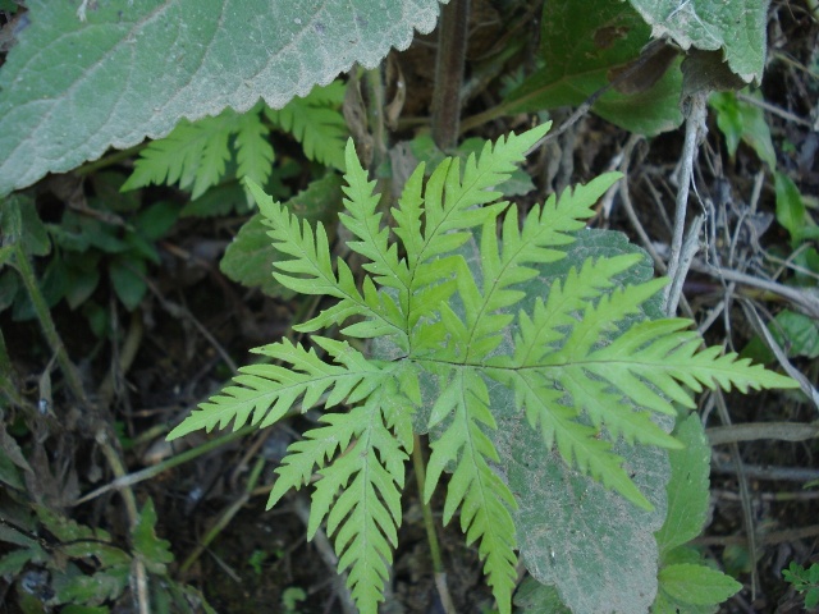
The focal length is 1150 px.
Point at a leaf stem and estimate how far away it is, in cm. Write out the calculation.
Position in the image: (49, 325)
Edges: (15, 246), (86, 407)
Size in pixels = sqrt((86 - 15)**2 + (407 - 246)**2) = 176 px
Actual size ~ 6.8 cm
Distance from the camera = focal length * actual size / size in pixels = 1150 * 6.8 / 176 = 44.4 cm
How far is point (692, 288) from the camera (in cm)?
46.4
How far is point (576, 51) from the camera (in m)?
0.441
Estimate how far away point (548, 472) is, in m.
0.370
